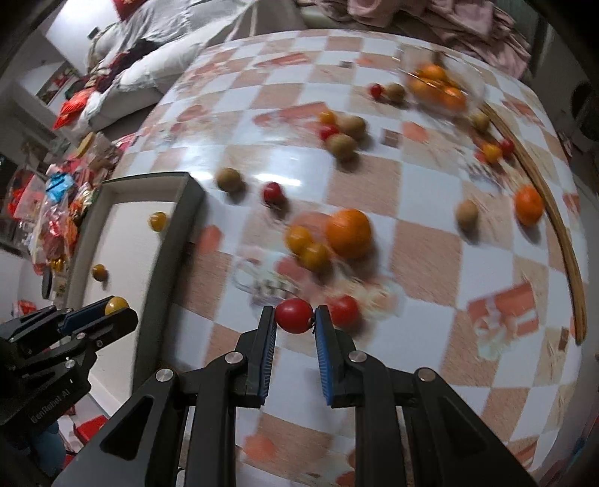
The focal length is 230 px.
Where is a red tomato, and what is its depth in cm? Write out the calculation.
Position in the image: (294, 313)
Edges: (294, 298), (294, 333)
Apparent span = 333 − 298 = 35 px
Real span ≈ 1.8 cm
Distance from the camera = focal length × real span / apparent span = 230 × 1.8 / 35 = 11.8 cm
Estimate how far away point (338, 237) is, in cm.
16.0
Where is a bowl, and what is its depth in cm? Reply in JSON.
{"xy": [458, 95], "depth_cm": 16.5}
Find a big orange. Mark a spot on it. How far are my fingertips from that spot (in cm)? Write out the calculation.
Where the fingertips would meet: pixel (295, 319), depth ≈ 12.9 cm
Big orange: pixel (348, 232), depth ≈ 15.8 cm
Ahead = object depth − fingertip depth = 15.8 − 12.9 = 2.9 cm
Right of the fingertips ≈ 3.7 cm
Down from the fingertips ≈ -5.3 cm
Straight-line distance = √(ahead² + right² + down²) = √(2.9² + 3.7² + (-5.3)²) = 7.1 cm
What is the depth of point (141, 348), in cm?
17.0
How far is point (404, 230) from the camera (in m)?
0.179
